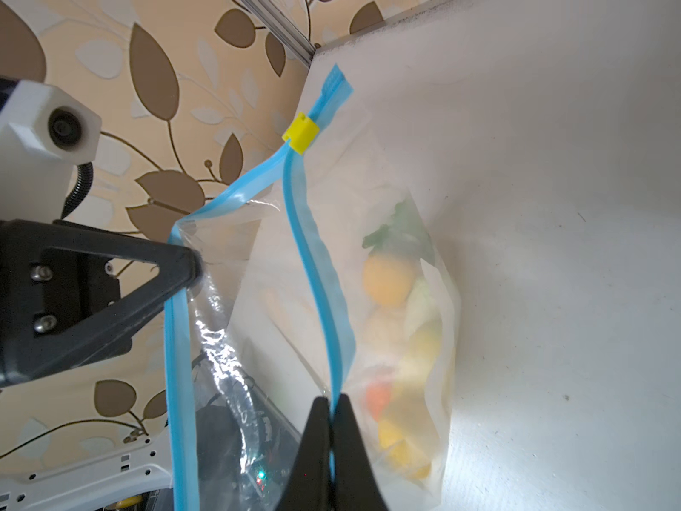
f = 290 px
please estimate depth for point x=604, y=172
Measure in centimeters. Reply in plain English. Point x=604, y=172 has a depth from the camera of 29.0 cm.
Find the distance between point x=34, y=60 and the camera. Measure in centimeters. Reply in plain English. The z-distance from the camera to point x=34, y=60 is 43.0 cm.
Can you measure point x=34, y=60 to point x=260, y=134? Measure in centimeters. Reply in plain English. The vector from point x=34, y=60 to point x=260, y=134 has a length of 40.6 cm.
Along the viewing direction, how far away is point x=260, y=134? Measure in centimeters. Reply in plain English. The scene depth at point x=260, y=134 is 72.2 cm.
